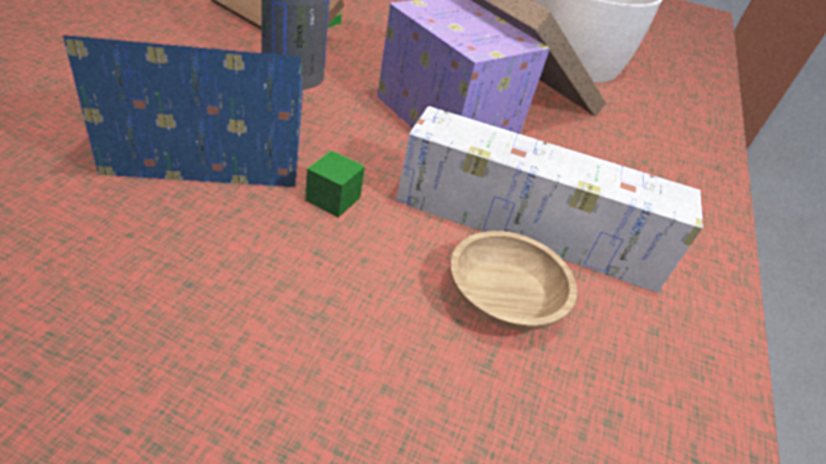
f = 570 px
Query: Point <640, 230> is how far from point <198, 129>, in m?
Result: 0.325
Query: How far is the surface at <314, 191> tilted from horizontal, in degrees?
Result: 90
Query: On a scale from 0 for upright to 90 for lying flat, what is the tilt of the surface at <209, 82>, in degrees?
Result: 0
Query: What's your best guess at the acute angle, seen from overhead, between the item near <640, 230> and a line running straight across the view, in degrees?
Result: 19
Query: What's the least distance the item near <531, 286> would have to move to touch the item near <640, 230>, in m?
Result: 0.016
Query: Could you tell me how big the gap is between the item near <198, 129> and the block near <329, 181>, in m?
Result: 0.016
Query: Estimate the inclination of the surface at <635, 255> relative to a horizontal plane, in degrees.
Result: 90
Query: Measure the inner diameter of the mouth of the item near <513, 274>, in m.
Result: 0.076
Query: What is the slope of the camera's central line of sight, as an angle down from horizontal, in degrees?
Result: 41
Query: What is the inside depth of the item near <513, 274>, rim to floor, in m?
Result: 0.017
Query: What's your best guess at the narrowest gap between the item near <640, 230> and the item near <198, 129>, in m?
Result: 0.082
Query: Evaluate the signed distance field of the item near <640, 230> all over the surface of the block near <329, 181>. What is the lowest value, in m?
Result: 0.029
